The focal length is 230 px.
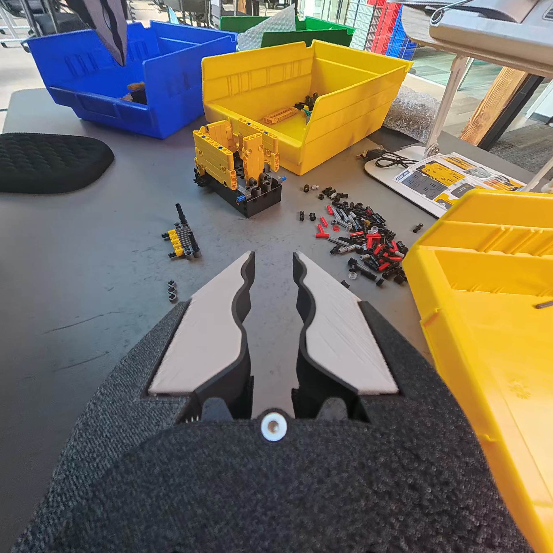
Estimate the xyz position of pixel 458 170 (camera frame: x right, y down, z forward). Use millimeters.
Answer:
(281, -165, 360)

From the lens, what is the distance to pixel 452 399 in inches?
2.41

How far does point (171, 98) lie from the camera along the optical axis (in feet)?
1.23

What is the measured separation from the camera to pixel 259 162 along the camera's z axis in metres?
0.27

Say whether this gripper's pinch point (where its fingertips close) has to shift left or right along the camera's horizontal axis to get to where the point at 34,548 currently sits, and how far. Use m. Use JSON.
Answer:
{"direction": "left", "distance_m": 0.041}

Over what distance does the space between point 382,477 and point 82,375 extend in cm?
21.1

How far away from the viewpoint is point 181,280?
228 millimetres

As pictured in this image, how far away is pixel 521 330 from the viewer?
0.688 feet

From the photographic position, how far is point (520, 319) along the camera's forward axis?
0.22m

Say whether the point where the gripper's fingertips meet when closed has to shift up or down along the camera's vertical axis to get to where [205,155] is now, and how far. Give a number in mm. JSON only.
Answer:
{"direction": "up", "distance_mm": 125}

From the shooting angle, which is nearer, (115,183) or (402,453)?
(402,453)

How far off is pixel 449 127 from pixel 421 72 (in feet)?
6.68

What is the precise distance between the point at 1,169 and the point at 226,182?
0.945ft

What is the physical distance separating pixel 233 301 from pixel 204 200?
25.0 cm

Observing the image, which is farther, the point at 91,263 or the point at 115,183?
the point at 115,183

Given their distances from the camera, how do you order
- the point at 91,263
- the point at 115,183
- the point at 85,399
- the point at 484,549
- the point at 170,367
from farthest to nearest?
the point at 115,183 > the point at 91,263 > the point at 85,399 > the point at 170,367 > the point at 484,549

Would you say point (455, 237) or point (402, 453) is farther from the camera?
point (455, 237)

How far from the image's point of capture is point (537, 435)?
0.16m

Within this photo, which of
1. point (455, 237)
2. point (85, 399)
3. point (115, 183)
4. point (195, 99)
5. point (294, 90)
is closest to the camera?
point (85, 399)

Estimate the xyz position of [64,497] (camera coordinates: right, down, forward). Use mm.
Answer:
(-41, 42, 45)

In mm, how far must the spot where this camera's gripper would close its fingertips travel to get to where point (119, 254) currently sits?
188

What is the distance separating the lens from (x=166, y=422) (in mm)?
56

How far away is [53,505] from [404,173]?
1.437 ft

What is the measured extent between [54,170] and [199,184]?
0.18 meters

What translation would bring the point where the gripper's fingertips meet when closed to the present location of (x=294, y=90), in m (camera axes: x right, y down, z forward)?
(0.038, -0.380, 0.339)

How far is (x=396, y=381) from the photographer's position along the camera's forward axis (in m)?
0.07

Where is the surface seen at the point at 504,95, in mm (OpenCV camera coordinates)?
(1699, -1353, 1731)
